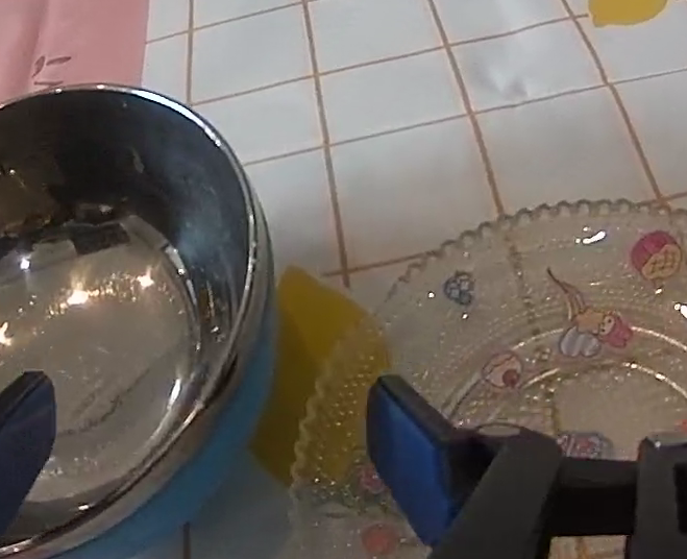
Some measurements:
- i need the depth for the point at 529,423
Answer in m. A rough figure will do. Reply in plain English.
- Measured from the camera, the point at 529,423 is 0.20 metres away.
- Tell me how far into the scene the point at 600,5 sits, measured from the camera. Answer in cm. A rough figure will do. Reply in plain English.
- The point at 600,5 is at a depth of 27 centimetres.
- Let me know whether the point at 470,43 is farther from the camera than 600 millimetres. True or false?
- false
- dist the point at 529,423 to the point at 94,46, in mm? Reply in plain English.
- The straight-line distance between the point at 529,423 and the point at 94,46 is 248 millimetres.
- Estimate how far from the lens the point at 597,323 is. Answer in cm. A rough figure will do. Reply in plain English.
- Measured from the camera, the point at 597,323 is 20 centimetres away.
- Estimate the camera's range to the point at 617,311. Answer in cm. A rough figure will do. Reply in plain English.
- The distance from the camera to the point at 617,311 is 20 centimetres.
